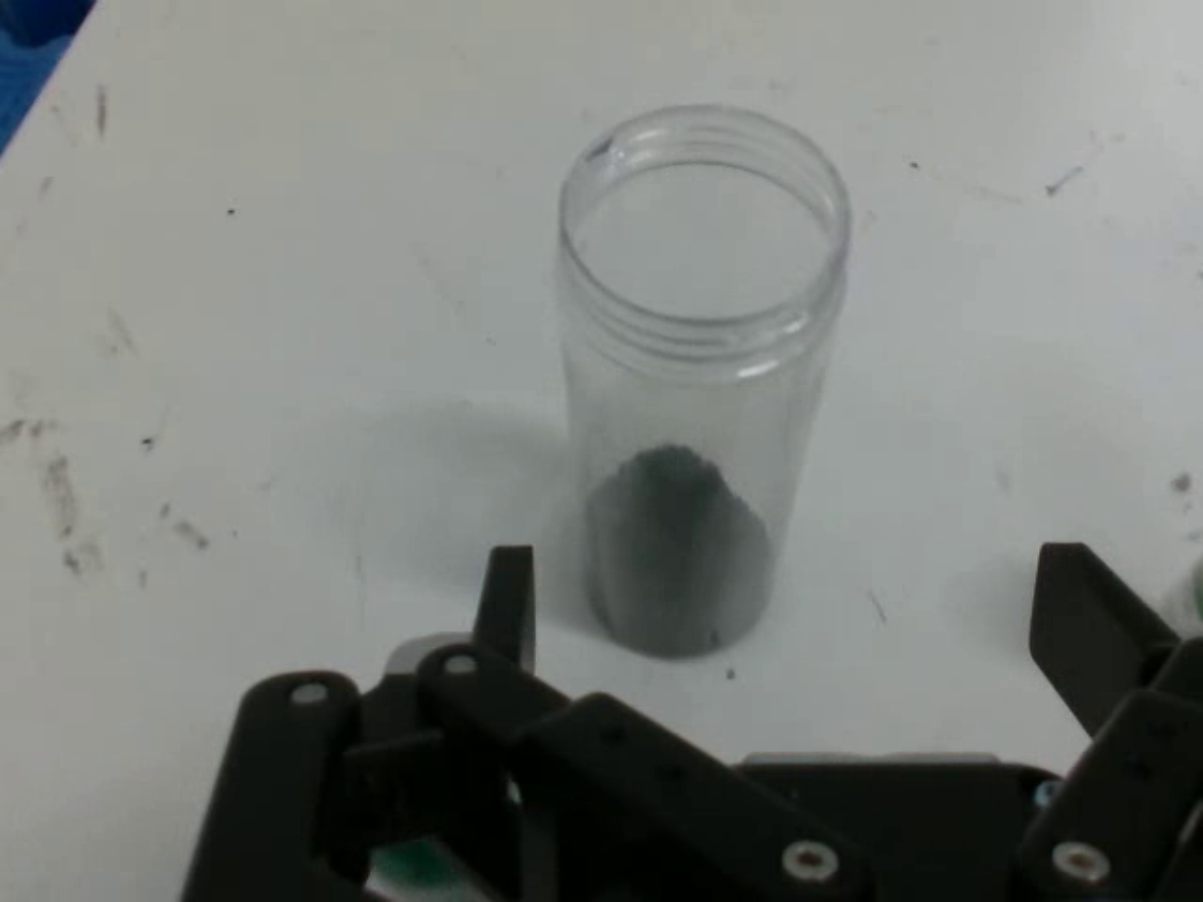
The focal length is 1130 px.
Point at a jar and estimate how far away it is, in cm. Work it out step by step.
Position in the image: (700, 267)
Opposite edges: (566, 380), (822, 380)
Span in the image = 822 − 566 = 256 px
Physical span ≈ 5.8 cm
Distance = focal length × physical span ÷ span in the image = 1130 × 5.8 ÷ 256 = 25.6 cm
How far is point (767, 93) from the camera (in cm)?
50.9
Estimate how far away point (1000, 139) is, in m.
0.488
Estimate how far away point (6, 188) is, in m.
0.495
